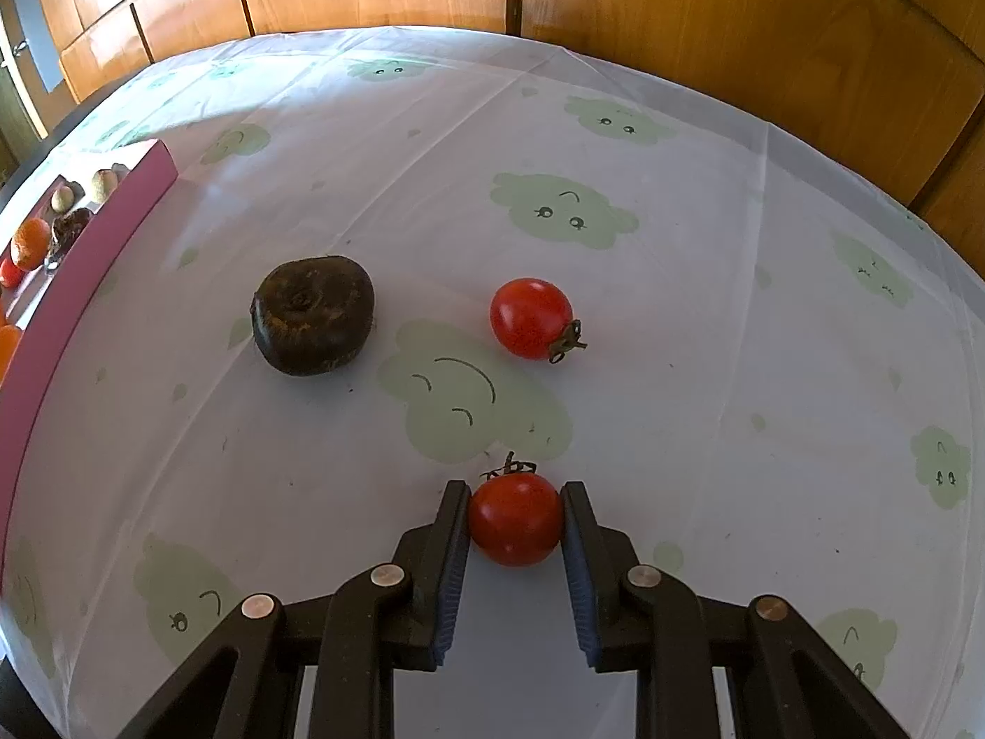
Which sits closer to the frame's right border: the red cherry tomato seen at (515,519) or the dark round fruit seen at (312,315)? the red cherry tomato
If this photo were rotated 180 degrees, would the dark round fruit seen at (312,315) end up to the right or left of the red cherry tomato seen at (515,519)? right
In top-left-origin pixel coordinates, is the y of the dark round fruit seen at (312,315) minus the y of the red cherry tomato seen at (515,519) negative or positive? negative
